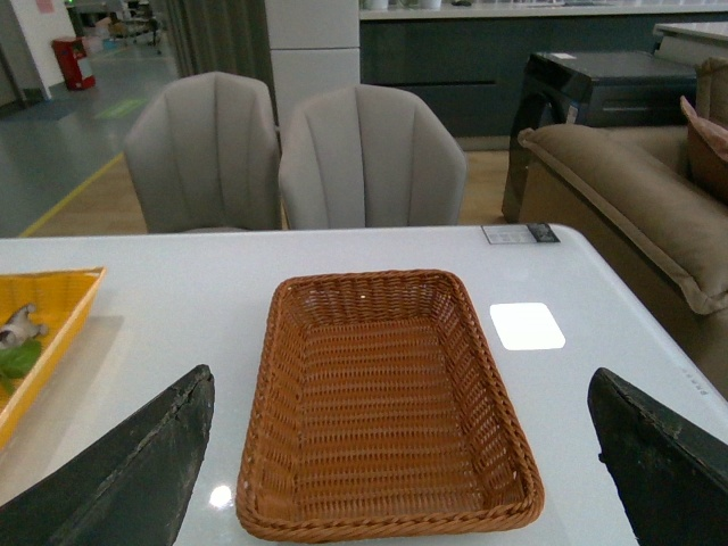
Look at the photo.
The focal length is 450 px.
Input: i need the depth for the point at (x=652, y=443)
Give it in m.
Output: 0.079 metres
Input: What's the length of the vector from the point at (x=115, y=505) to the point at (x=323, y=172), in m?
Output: 1.105 metres
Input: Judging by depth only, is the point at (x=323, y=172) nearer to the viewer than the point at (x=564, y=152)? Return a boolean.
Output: true
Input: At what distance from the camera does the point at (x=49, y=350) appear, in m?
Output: 0.520 metres
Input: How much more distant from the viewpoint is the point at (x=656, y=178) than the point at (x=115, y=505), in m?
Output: 1.066 metres
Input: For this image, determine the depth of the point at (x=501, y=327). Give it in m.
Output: 0.627 metres
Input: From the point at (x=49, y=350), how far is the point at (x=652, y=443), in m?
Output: 0.609 metres
